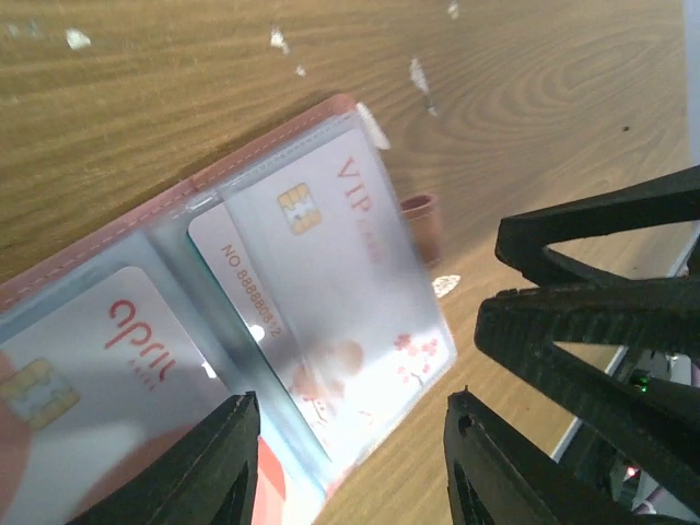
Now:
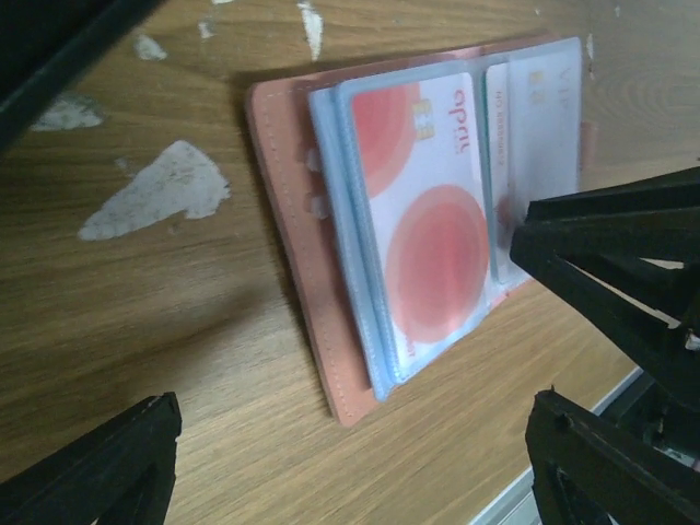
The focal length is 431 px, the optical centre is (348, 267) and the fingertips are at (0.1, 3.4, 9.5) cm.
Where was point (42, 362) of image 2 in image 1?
out of view
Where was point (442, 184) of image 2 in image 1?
[129, 451]
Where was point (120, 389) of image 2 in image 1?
out of view
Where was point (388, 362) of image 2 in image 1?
out of view
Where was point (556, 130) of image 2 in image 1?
[359, 245]
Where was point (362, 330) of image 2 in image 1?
out of view
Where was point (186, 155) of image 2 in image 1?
out of view
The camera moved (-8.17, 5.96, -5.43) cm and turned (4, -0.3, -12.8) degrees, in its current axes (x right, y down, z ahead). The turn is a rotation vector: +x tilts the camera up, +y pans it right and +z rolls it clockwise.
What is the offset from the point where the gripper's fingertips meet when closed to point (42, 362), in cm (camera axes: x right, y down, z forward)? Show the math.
Match in image 1: out of view, so can't triangulate
Estimated depth ≈ 8.8 cm
Right of the camera = (x − centre x) × depth / focal length = (42 − 348) × 8.8 / 431 = -6.2 cm
Down from the camera = (y − centre y) × depth / focal length = (362 − 267) × 8.8 / 431 = 1.9 cm
Offset = (right, down, depth) − fingertips = (-6.2, 1.9, 8.8) − (0.1, 3.4, 9.5) = (-6.3, -1.5, -0.7) cm
If I closed now, would that point be between the fingertips? no
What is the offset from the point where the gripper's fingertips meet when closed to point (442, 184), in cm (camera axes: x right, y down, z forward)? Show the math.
Match in image 1: (129, 451)
Lens distortion: small
With the camera's turn undone = (129, 451) rotated by (-4, 0.3, 12.8) degrees = (86, 432)
Parallax in x = 86 − 442 = -356 px
Pixels from centre = 86 − 348 = -262 px
Depth = (focal length × move right − pixels from centre × move ahead) / parallax = (431 × (-8.17) − (-262) × (-5.43)) / (-356) = (-3521.27 − 1422.66) / (-356) = -4943.93 / (-356) = 13.9 cm
Right of the camera = (x − centre x) × depth / focal length = (442 − 348) × 13.9 / 431 = 3.0 cm
Down from the camera = (y − centre y) × depth / focal length = (184 − 267) × 13.9 / 431 = -2.7 cm
Offset = (right, down, depth) − fingertips = (3.0, -2.7, 13.9) − (0.1, 3.4, 9.5) = (2.9, -6.1, 4.4) cm
If I closed now, would that point be between the fingertips? no
